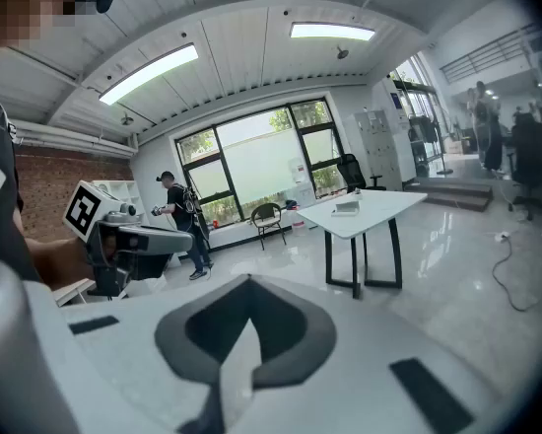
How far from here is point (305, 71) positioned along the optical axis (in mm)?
2086

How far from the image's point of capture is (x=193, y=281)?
1936 mm

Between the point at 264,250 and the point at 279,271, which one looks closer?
the point at 279,271

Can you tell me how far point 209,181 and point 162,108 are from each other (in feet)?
5.691

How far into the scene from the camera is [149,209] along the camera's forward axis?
2.523m

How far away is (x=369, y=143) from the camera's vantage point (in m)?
2.449

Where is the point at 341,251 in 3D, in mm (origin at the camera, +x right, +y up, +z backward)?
(903, -441, -1840)

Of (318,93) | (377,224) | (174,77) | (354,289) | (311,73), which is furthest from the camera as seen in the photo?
(318,93)

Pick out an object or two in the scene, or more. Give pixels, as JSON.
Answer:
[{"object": "brick wall", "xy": [44, 198]}]

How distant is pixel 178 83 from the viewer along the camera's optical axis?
4.554ft

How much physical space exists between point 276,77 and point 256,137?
127.0 cm

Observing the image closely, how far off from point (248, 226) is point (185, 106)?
2634 millimetres

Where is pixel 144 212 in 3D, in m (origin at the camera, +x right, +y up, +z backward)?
(-2.388, 0.038, -2.244)

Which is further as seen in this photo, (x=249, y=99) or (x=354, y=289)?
(x=249, y=99)

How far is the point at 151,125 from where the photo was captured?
205.3cm

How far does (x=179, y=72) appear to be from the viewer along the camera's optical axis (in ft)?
3.953

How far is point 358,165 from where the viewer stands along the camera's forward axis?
8.319 ft

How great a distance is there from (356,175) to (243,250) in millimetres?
2502
